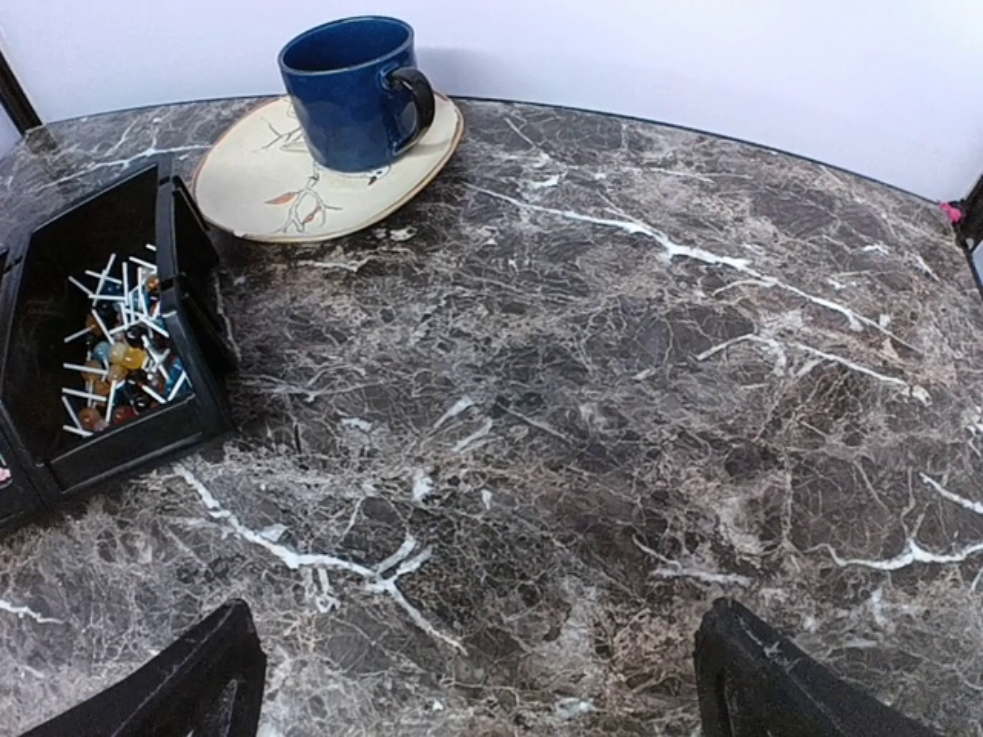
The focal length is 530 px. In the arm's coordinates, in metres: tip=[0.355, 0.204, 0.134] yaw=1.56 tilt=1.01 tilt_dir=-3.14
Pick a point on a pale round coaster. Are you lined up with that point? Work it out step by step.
Pale round coaster: pixel (261, 188)
Spot straight below the gripper: (489, 651)
Error right in the picture ~ -0.160 m
Error up in the picture ~ 0.289 m
Picture right, in the arm's axes = (cos(yaw), sin(yaw)) = (cos(1.56), sin(1.56)) = (0.011, 1.000)
Picture up, in the arm's axes = (-sin(yaw), cos(yaw)) = (-1.000, 0.011)
Move = error right * picture right + error up * picture up = -0.160 * (0.011, 1.000) + 0.289 * (-1.000, 0.011) = (-0.291, -0.157) m
Goal = tip + move = (0.355, 0.204) + (-0.291, -0.157) = (0.064, 0.047) m
Distance to move = sqrt((-0.291)**2 + (-0.157)**2) = 0.331 m
Lined up (within 0.02 m)? 0.331 >= 0.02, so no
